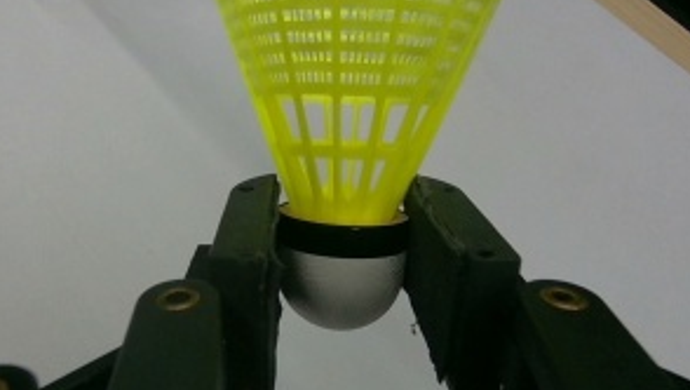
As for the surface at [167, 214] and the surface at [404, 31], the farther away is the surface at [167, 214].
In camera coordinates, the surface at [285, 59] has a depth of 7 cm.
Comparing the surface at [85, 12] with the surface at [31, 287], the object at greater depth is the surface at [85, 12].
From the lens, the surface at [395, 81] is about 7 cm away.
